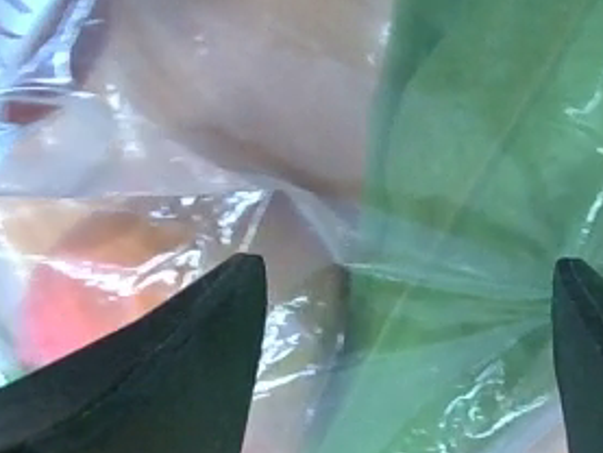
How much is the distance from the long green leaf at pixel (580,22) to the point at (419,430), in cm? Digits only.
10.0
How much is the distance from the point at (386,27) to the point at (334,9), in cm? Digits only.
1.3
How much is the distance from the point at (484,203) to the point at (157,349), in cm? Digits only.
8.8
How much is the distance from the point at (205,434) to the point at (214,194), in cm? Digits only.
9.2
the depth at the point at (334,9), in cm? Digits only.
19.1
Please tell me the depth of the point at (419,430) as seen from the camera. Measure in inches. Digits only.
7.7
